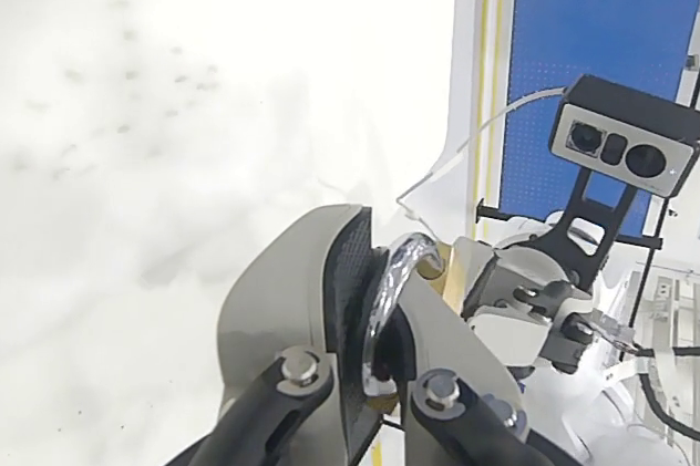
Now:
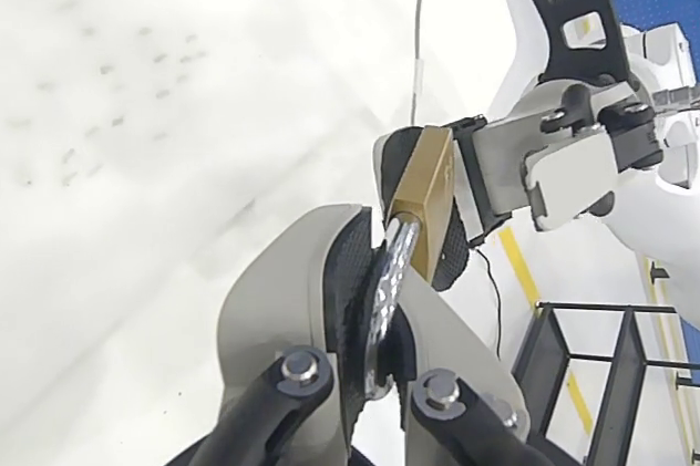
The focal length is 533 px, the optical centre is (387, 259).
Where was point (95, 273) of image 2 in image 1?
[52, 274]
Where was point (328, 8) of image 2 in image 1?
[323, 74]
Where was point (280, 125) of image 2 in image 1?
[254, 168]
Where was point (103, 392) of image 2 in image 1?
[15, 398]
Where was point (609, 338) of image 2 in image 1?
hidden
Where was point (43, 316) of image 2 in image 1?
out of view
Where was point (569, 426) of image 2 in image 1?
out of view
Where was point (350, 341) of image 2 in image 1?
on the gripper
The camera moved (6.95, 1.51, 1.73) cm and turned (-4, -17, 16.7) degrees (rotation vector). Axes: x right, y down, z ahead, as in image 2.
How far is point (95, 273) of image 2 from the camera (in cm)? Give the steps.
In image 1: (52, 274)
Lens distortion: too large to triangulate
Depth ~ 25.1 cm
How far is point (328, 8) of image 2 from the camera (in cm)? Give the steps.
In image 1: (323, 74)
Lens distortion: small
Corrected for the turn = (323, 74) rotated by (4, 17, -16.7) degrees = (423, 37)
Shift in x = 423 - 328 = 95 px
Pixels from centre = 423 - 387 = 36 px
Depth = (focal length * move right - pixels from centre * move ahead) / shift = (533 * 6.95 - 36 * 1.73) / 95 = (3704.35 - 62.28) / 95 = 3642.07 / 95 = 38.3 cm
